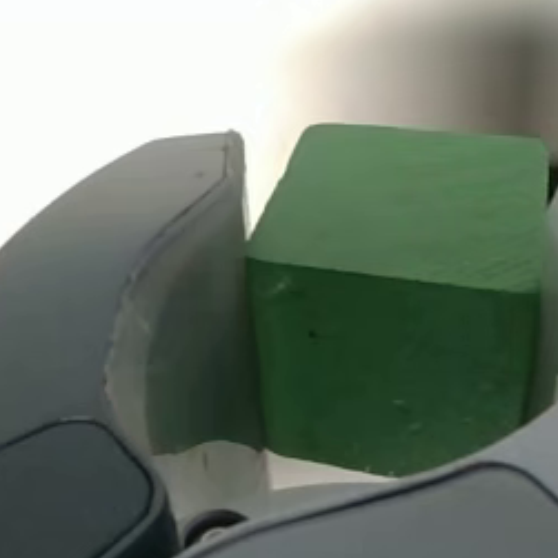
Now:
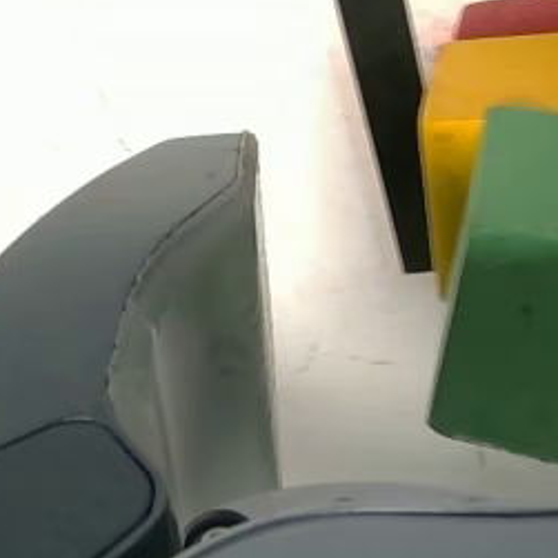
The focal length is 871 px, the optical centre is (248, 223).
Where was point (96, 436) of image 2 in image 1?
on the gripper
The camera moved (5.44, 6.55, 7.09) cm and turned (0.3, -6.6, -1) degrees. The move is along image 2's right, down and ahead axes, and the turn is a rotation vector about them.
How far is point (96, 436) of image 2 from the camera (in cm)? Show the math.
In image 1: it moves with the camera, so can't triangulate
Estimated depth ~ 7.2 cm
